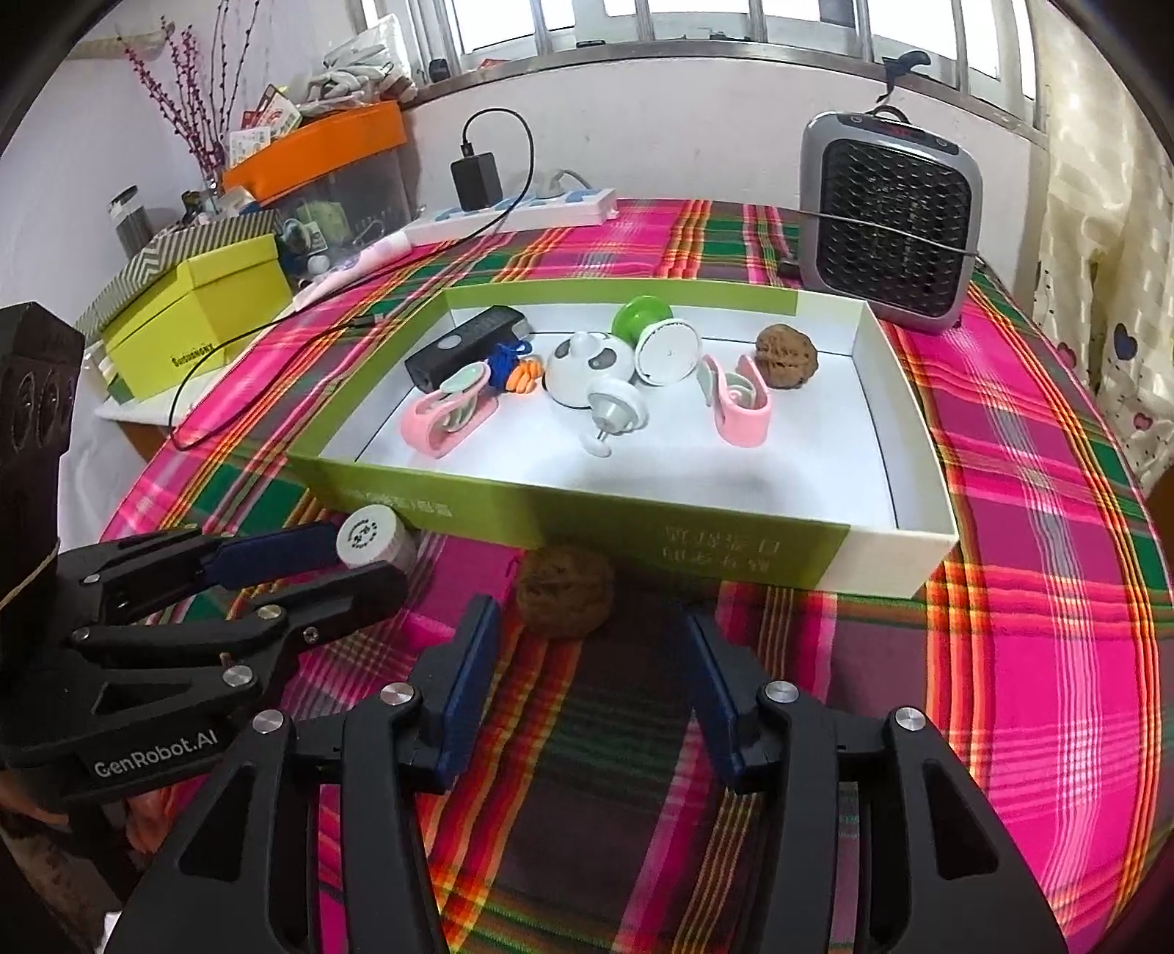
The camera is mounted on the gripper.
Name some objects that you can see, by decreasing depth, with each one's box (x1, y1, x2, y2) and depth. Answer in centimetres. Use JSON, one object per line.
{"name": "black power adapter", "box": [451, 140, 503, 212], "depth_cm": 40.1}
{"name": "white power strip", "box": [404, 189, 619, 247], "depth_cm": 38.4}
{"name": "black plastic device", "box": [405, 305, 530, 393], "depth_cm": 21.6}
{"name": "pink clip", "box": [401, 362, 497, 459], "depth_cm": 18.6}
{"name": "brown walnut", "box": [754, 324, 818, 389], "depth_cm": 17.5}
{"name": "pink clip", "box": [697, 355, 773, 448], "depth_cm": 17.5}
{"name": "white suction cup hook", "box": [580, 379, 649, 458], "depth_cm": 17.4}
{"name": "green and white box", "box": [290, 279, 958, 598], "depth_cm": 15.2}
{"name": "brown walnut", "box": [515, 545, 614, 639], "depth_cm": 12.3}

